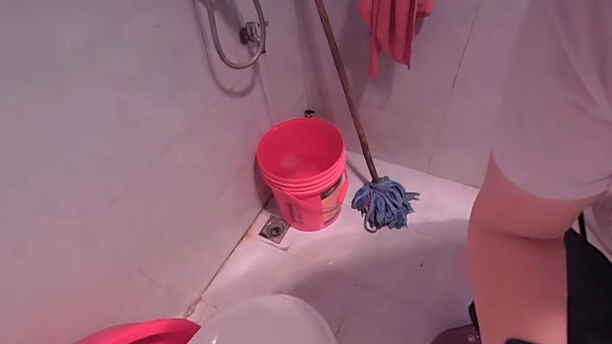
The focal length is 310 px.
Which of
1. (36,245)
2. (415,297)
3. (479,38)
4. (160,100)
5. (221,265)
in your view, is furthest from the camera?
(221,265)

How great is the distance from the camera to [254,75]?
99.6 cm

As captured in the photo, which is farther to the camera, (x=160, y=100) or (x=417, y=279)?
(x=417, y=279)

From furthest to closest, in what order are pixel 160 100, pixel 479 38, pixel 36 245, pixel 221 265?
pixel 221 265 > pixel 479 38 > pixel 160 100 > pixel 36 245

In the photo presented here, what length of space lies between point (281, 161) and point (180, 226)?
1.460 ft

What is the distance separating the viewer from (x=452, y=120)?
1084 millimetres

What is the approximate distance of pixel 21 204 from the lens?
569 millimetres

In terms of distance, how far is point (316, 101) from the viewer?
1.378 m

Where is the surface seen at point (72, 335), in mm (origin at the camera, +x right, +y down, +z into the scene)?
(-516, 361, 692)

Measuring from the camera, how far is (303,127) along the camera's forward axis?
117.5cm

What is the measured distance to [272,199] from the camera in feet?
4.386

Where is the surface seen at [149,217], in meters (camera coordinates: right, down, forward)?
(-0.402, 0.116, 0.804)

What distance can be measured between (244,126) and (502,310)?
950 mm

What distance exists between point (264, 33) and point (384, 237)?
32.35 inches

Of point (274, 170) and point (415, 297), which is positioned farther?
point (274, 170)

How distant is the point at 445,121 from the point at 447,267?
50.7cm

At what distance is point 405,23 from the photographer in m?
0.879

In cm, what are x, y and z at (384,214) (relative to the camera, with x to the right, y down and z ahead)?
(29.7, 16.1, 118.8)

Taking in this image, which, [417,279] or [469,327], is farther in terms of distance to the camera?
[417,279]

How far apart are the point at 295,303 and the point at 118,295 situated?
0.449m

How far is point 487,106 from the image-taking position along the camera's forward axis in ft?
3.407

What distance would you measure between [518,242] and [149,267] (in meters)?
0.864

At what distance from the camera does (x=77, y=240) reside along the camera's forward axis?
2.207 ft
